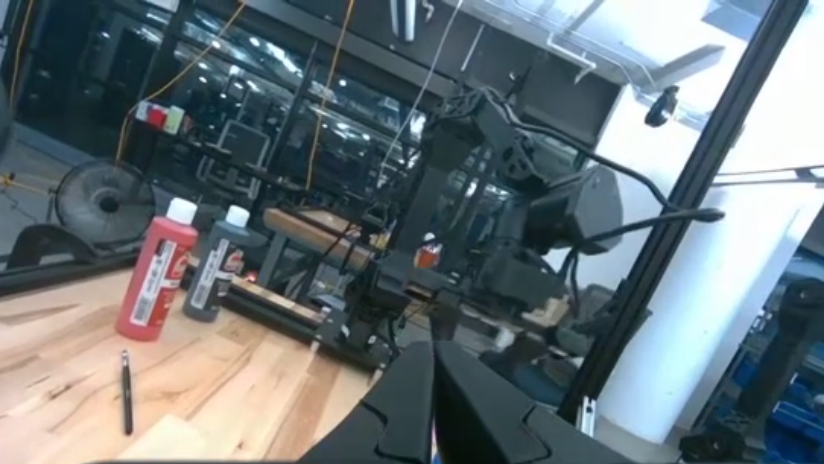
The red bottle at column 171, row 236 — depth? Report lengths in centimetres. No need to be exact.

Roughly 54 cm

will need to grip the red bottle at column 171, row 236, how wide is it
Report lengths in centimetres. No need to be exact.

Roughly 5 cm

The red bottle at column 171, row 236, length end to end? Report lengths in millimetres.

Roughly 167 mm

